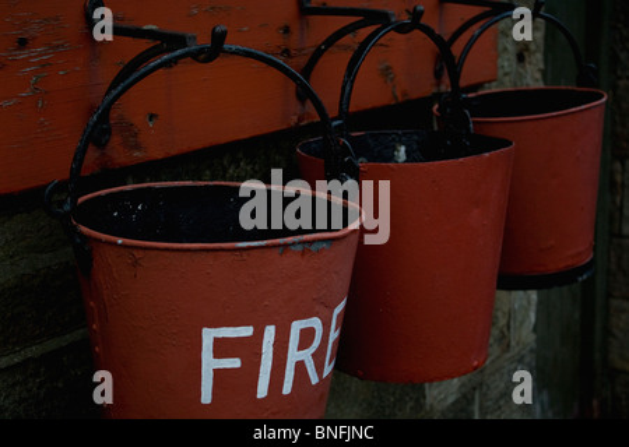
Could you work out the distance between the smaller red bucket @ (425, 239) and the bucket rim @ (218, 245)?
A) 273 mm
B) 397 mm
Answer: B
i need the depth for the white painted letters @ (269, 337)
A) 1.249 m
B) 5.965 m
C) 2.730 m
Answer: A
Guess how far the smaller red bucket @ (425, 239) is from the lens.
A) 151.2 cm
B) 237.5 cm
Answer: A
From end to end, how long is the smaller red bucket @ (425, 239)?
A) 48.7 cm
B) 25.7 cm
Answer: A
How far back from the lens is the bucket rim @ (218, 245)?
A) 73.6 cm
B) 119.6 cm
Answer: B
